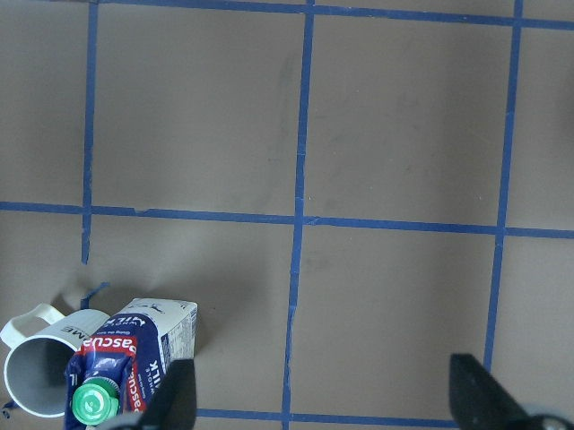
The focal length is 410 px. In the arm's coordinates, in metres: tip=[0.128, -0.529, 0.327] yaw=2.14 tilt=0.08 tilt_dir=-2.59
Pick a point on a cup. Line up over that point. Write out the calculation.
Cup: pixel (39, 357)
Where the gripper would land: (300, 261)
Offset right in the image: about -0.281 m
Offset up in the image: about -0.093 m
Image right, in the arm's axes = (cos(yaw), sin(yaw)) = (cos(2.14), sin(2.14)) = (-0.539, 0.842)
Image up, in the arm's axes = (-sin(yaw), cos(yaw)) = (-0.842, -0.539)
Move = offset right * image right + offset up * image up = -0.281 * (-0.539, 0.842) + (-0.093) * (-0.842, -0.539) = (0.230, -0.186) m
Target = tip + move = (0.128, -0.529) + (0.230, -0.186) = (0.358, -0.715) m
Length of the move = sqrt(0.230^2 + (-0.186)^2) = 0.296 m
Already lined up (within 0.02 m)? 0.296 >= 0.02, so no
